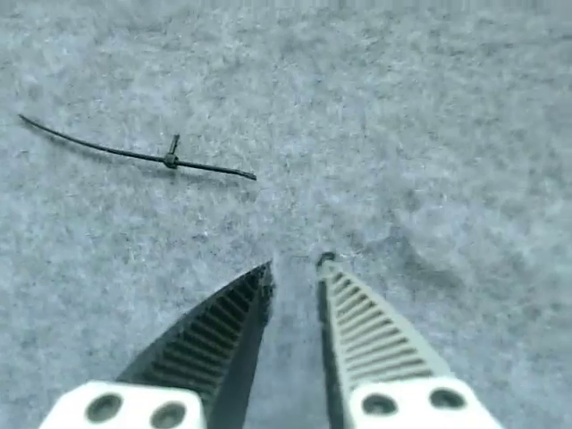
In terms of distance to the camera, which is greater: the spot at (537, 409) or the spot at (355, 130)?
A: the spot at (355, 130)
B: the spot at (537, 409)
A
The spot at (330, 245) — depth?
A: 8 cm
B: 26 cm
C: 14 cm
C
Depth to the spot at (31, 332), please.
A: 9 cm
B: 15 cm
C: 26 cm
B
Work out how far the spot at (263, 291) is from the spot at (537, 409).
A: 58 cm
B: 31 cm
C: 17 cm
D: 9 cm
D
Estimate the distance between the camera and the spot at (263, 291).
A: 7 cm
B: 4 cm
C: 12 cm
C
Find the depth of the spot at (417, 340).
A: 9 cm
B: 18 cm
A
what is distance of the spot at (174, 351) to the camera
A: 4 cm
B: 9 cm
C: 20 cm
B
